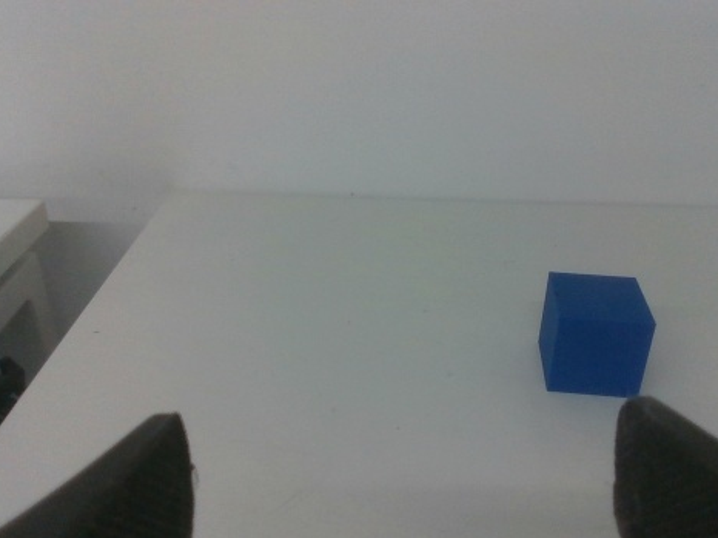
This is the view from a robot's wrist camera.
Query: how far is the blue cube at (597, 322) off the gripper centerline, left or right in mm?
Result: right 106 mm
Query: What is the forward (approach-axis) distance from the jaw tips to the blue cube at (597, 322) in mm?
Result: 230 mm
